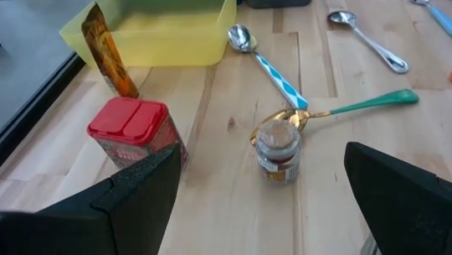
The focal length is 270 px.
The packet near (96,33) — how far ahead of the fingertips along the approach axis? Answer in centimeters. ~22.6cm
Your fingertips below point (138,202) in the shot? no
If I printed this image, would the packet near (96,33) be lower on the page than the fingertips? no
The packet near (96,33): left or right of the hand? left
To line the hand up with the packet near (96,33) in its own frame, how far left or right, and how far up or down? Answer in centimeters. left: 17.7cm; up: 2.9cm
